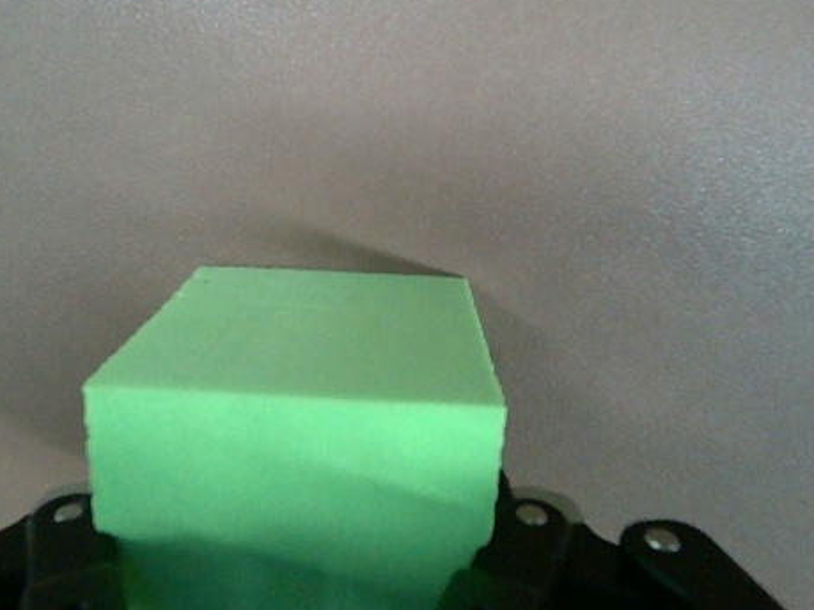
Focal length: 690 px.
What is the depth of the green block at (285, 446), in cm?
10.1
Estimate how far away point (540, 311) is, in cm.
15.6
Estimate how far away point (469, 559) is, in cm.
10.1
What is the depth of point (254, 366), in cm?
10.6
